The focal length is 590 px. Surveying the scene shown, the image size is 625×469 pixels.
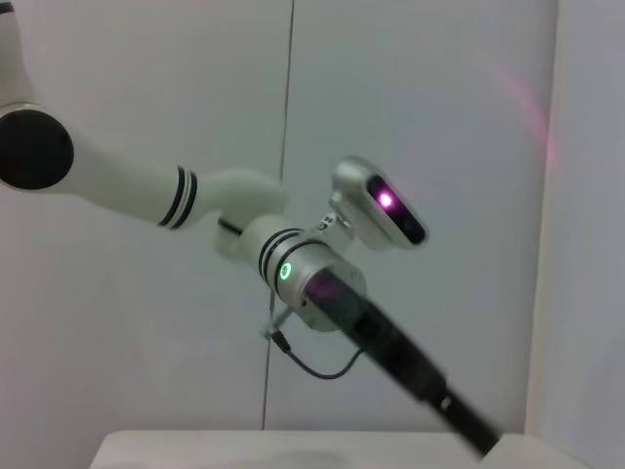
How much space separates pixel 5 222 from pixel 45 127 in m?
0.388

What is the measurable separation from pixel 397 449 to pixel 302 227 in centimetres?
30.0

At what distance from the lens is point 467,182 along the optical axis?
81.9 centimetres

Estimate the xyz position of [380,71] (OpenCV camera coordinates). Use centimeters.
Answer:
(8.2, -22.0, 79.3)

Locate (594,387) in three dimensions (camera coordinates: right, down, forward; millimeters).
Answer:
(339, 187, 737)

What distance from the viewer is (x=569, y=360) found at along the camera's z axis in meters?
0.782

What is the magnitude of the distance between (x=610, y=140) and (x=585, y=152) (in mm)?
44

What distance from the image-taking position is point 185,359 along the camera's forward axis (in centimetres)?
75.7

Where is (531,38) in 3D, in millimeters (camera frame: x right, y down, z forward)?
(292, -272, 821)

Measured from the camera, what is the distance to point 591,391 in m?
0.740

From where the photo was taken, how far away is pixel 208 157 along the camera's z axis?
2.480 ft

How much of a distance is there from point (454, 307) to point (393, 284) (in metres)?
0.094

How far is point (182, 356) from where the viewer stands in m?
0.756

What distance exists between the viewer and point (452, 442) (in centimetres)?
77.5

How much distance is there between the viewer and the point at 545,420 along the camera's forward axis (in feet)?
2.685

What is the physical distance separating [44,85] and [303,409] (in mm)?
518

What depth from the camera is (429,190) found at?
0.809 meters

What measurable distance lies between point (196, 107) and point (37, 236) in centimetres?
24.9
